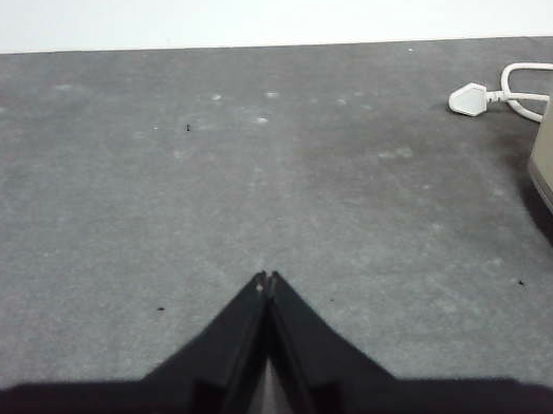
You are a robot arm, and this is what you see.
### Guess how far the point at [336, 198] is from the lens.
About 378 mm

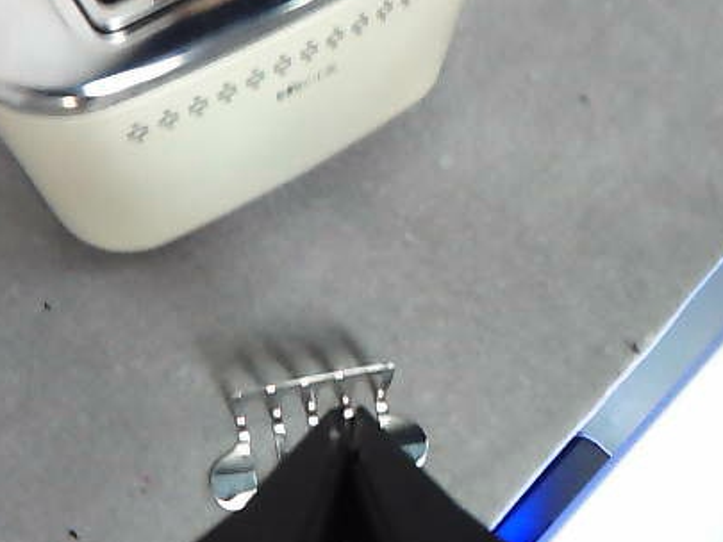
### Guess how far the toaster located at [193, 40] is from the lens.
About 300 mm

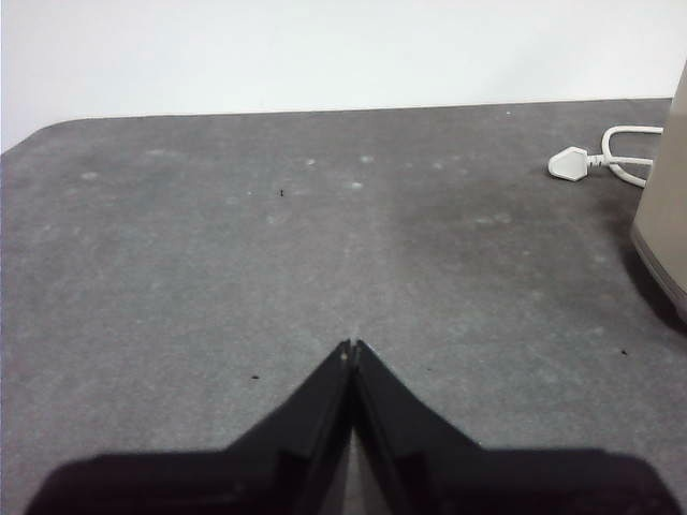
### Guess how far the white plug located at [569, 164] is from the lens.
About 502 mm

